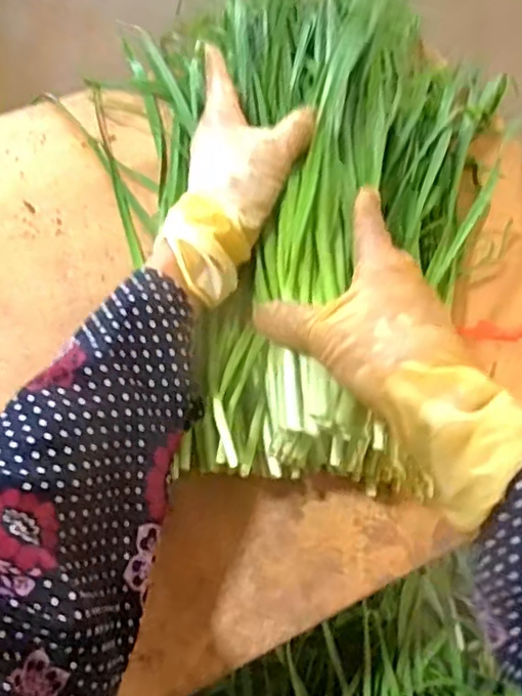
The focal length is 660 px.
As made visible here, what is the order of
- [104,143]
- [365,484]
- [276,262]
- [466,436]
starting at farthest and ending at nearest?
[104,143] → [365,484] → [276,262] → [466,436]

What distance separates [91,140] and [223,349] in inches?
10.37

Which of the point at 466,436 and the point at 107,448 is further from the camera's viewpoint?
the point at 107,448

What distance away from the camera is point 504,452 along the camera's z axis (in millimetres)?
252

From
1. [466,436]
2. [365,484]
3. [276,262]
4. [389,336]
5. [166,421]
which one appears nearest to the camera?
[466,436]

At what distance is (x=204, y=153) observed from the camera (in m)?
0.403

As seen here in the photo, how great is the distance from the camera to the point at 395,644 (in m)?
0.506

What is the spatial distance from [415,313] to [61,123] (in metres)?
0.388

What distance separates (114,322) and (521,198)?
1.264ft

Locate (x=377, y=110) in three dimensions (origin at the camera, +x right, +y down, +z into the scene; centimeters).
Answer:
(8.1, -16.8, 46.5)

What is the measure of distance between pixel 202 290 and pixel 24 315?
0.166 m

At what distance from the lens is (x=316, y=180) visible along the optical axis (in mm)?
386

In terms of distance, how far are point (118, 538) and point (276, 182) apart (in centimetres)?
21.9

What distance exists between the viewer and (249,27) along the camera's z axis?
48.2 centimetres

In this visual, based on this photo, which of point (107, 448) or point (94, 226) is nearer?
point (107, 448)

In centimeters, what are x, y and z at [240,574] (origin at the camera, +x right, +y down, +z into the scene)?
(-1.3, 13.3, 39.2)

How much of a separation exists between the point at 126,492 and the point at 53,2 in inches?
65.31

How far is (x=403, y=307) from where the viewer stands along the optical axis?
29.9 centimetres

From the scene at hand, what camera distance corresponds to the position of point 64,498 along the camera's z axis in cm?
28.1

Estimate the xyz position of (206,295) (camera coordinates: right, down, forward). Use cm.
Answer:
(-3.0, -2.9, 36.2)

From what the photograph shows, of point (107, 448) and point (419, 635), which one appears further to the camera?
point (419, 635)

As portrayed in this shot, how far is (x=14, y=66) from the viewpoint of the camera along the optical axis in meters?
1.499

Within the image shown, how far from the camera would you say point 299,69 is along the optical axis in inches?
19.14
